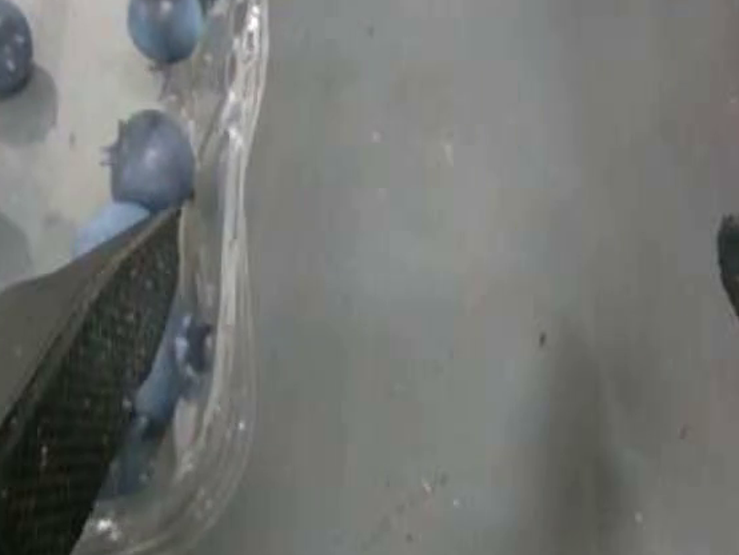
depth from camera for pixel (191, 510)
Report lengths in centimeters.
About 13.8 cm.

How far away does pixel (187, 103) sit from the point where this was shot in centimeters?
About 18.7 cm.

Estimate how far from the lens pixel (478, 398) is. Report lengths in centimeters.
About 15.3 cm.

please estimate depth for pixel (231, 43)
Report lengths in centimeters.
About 20.0 cm.

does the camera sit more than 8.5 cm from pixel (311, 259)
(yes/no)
Yes.

